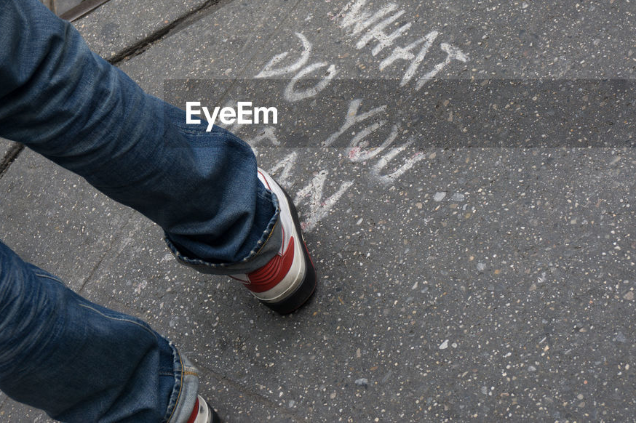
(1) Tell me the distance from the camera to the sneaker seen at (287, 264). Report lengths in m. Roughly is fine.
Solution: approximately 1.6 meters
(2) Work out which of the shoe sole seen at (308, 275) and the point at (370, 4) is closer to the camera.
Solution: the shoe sole seen at (308, 275)
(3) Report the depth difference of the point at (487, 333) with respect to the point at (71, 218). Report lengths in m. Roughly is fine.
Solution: approximately -0.4 meters
